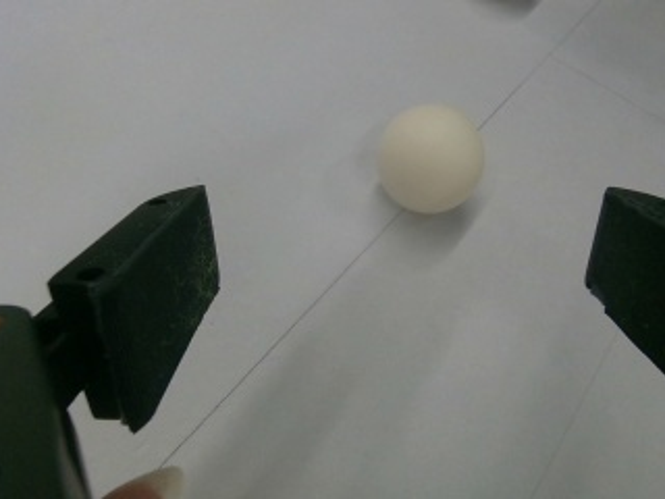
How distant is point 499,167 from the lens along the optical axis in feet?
0.629

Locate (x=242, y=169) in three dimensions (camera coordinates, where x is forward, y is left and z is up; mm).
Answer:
(187, 36, 32)

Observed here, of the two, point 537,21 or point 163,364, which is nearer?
point 163,364

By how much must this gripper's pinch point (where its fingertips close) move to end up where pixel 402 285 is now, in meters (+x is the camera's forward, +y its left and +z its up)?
(0.057, -0.011, -0.018)

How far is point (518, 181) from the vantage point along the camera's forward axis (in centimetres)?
18.8

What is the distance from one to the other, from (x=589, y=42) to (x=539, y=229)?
0.136 m

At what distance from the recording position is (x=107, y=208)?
0.176 metres

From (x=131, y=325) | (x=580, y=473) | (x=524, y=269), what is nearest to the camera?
(x=131, y=325)

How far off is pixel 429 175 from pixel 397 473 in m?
0.095

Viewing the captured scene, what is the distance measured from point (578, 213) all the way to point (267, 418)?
0.147m

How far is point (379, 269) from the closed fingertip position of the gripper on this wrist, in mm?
61

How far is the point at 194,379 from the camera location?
0.147 metres

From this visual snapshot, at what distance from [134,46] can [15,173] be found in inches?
3.18

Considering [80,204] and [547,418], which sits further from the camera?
[80,204]

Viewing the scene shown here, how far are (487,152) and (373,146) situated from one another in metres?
0.051

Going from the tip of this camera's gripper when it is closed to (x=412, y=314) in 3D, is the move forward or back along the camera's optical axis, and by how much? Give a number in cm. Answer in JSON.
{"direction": "forward", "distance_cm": 5.1}

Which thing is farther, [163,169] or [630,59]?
[630,59]

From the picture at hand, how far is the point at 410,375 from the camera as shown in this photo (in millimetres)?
148

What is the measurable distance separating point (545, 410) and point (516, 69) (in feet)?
0.551

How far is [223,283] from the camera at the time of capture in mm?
163

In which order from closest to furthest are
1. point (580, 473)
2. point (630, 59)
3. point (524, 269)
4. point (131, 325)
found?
point (131, 325) → point (580, 473) → point (524, 269) → point (630, 59)

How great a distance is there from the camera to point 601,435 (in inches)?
5.47

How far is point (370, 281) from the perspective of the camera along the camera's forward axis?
0.538 feet

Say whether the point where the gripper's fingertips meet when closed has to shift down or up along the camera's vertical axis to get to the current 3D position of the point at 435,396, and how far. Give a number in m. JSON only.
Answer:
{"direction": "down", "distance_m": 0.053}

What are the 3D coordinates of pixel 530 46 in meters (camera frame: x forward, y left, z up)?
(0.232, -0.107, 0.109)

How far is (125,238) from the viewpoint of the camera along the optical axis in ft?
0.259

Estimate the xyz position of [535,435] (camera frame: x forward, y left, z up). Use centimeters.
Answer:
(13.9, -6.5, -6.0)
